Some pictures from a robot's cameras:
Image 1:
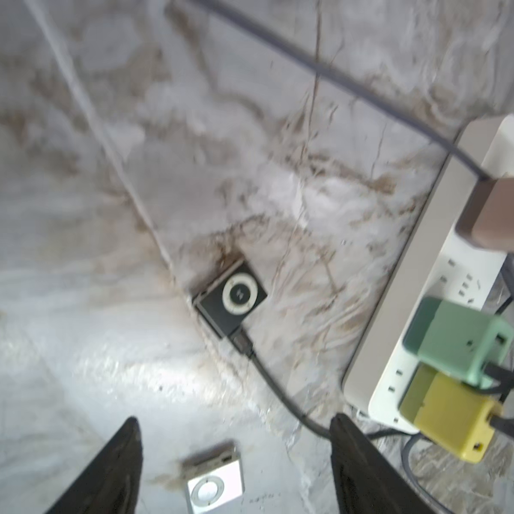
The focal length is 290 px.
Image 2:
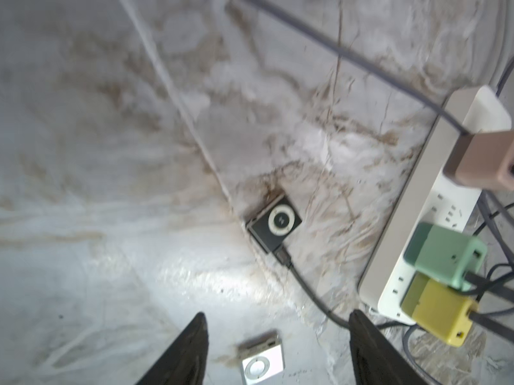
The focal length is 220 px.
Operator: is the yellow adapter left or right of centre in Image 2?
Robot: right
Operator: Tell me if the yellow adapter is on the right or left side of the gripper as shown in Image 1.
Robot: right
